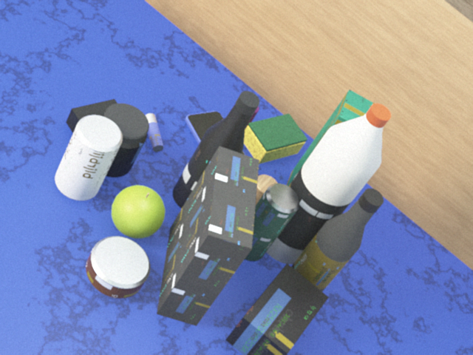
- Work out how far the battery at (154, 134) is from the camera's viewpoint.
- Close to 1.57 m.
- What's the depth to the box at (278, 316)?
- About 1.38 m from the camera.
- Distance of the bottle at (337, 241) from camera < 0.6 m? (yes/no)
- no
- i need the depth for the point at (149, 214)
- 1.41 m.
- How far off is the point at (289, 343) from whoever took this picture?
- Approximately 1.36 m.
